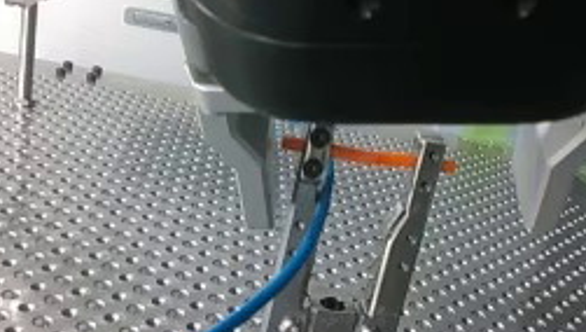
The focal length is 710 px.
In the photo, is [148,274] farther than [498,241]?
No

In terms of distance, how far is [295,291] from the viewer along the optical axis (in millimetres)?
160

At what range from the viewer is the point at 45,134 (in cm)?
57.7

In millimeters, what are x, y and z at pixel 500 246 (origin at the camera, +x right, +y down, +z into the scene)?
(160, 62, 537)

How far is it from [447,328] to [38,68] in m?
0.523

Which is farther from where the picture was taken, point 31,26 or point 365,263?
point 31,26

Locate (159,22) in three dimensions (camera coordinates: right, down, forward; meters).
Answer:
(-0.217, -0.235, 1.189)

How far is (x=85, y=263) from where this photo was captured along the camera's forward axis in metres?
0.405

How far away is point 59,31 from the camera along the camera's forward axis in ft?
3.930

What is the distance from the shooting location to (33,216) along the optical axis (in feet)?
1.464

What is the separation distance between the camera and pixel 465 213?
1.931 feet

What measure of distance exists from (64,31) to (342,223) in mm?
831

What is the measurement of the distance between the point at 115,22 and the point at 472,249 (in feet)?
2.778

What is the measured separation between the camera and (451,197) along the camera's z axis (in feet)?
2.032

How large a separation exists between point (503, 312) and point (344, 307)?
30.0 cm

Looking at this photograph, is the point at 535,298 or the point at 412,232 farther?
the point at 535,298

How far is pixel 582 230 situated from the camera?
0.606 metres

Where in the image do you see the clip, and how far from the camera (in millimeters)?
(328, 328), 165 millimeters
